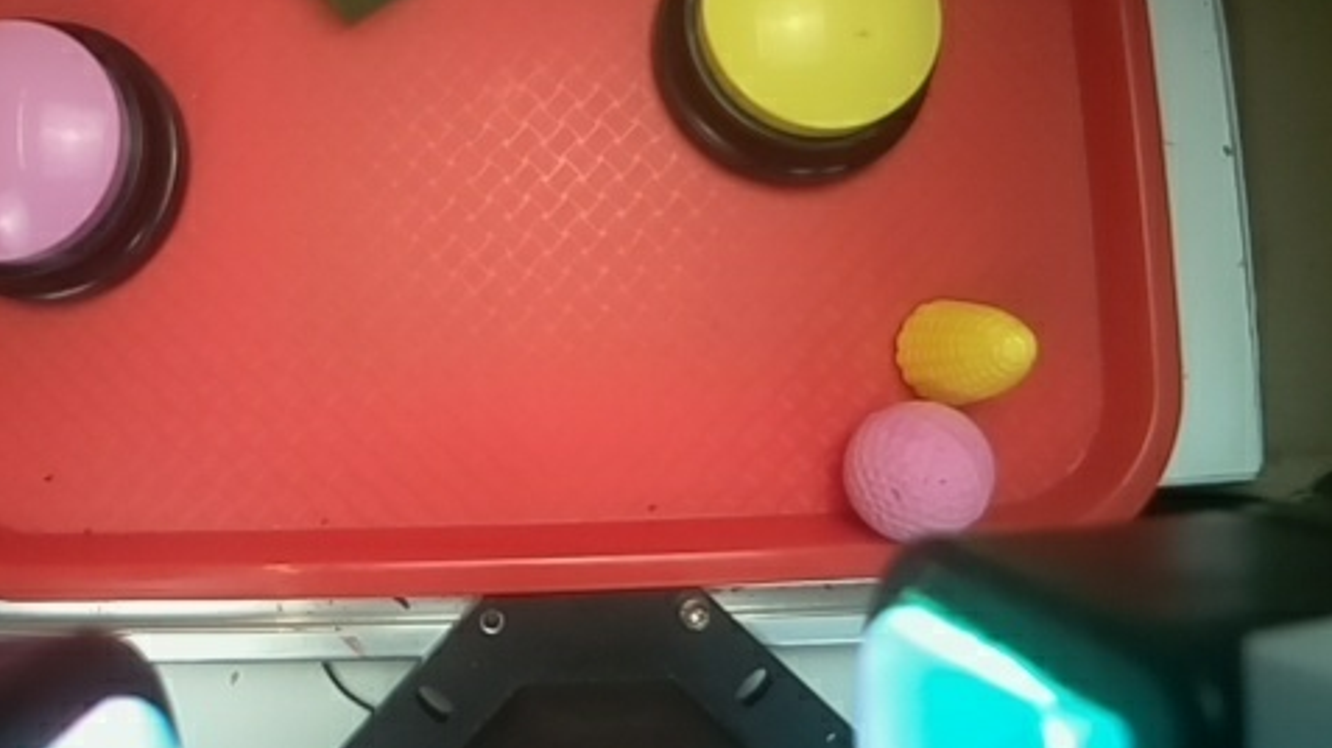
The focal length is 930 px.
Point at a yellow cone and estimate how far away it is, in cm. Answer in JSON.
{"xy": [967, 353], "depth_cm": 25.8}
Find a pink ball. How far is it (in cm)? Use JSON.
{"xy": [917, 470], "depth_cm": 24.9}
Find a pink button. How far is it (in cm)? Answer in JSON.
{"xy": [6, 143], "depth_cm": 25.0}
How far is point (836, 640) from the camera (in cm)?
27.9
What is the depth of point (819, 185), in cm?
29.0
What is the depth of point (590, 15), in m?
0.29
